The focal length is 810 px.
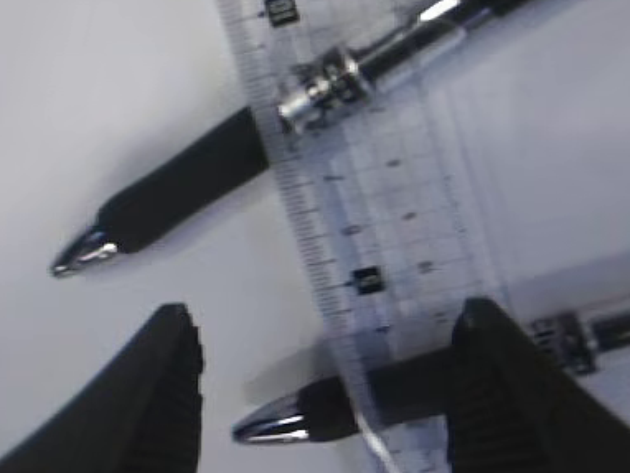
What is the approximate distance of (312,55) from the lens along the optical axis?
0.454 feet

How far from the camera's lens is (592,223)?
149mm

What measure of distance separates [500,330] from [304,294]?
0.209 feet

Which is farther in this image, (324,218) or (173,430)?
(324,218)

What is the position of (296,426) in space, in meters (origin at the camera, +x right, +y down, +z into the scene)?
(-0.004, 0.037, 0.164)

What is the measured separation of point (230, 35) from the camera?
140 millimetres

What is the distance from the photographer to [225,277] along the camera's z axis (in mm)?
165

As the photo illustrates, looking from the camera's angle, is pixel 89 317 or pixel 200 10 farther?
pixel 89 317

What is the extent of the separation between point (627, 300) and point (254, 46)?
0.08 m

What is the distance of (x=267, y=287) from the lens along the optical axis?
0.16 m

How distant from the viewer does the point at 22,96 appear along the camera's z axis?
15.7cm

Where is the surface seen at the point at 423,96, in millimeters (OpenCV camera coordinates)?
(19, -25, 144)

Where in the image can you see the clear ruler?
(370, 173)

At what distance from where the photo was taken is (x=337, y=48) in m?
0.14

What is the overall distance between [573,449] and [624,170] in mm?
78

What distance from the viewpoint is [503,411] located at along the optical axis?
9.3 centimetres

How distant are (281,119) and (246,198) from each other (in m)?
0.02

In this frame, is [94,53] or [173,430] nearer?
[173,430]
